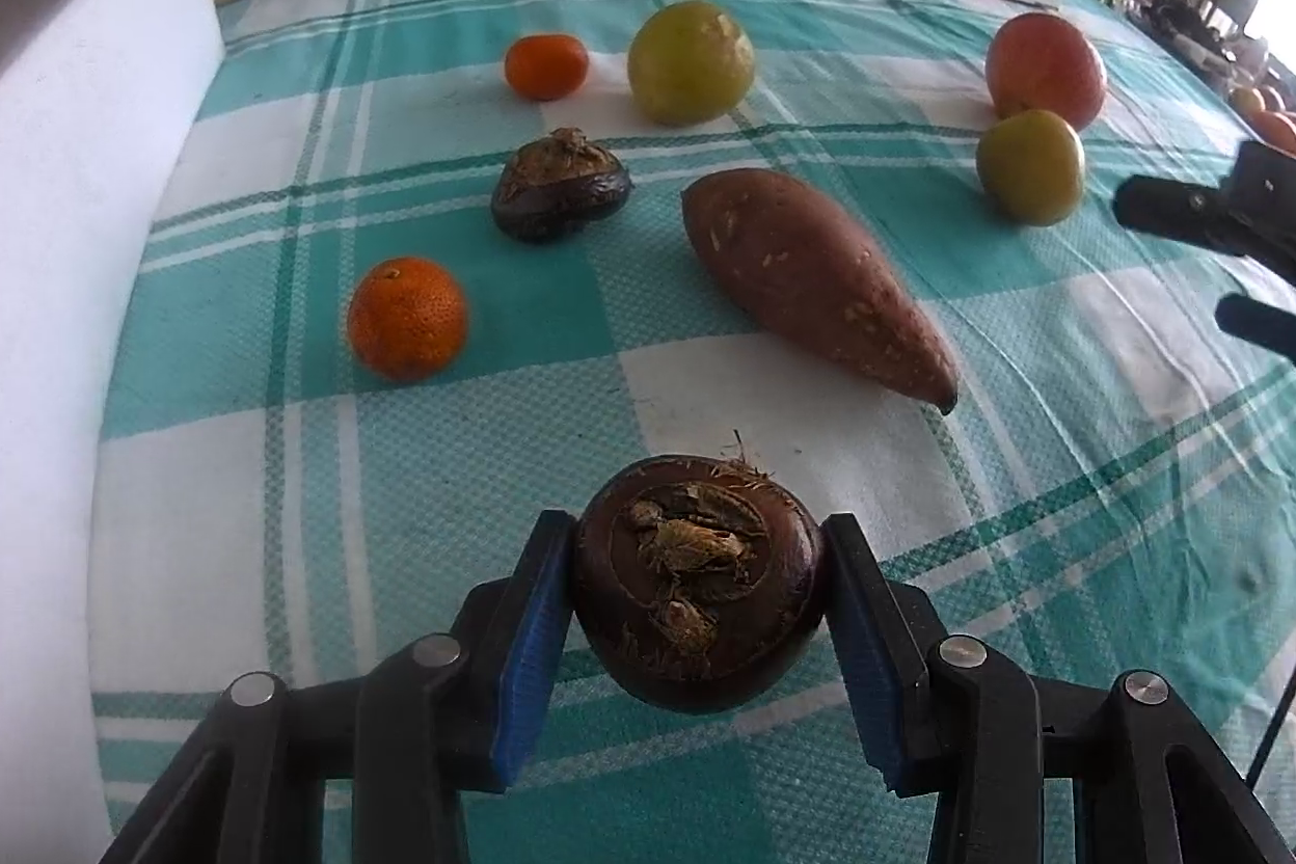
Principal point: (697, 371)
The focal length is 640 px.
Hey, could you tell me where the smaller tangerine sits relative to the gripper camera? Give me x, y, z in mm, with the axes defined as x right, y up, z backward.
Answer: (-58, 118, -232)
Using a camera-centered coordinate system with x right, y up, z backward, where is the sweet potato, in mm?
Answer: (30, 22, -162)
